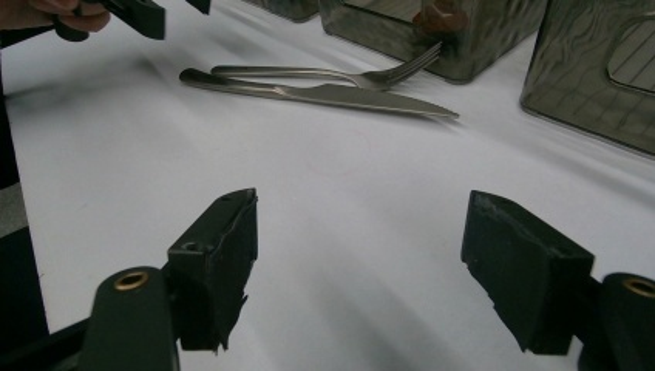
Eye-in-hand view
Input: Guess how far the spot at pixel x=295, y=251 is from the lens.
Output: Approximately 16.1 centimeters
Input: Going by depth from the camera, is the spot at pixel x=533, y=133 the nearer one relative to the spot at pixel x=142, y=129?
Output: Yes
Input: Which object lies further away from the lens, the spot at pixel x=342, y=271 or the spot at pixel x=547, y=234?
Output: The spot at pixel x=342, y=271
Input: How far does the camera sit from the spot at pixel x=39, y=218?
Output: Approximately 21.1 centimeters
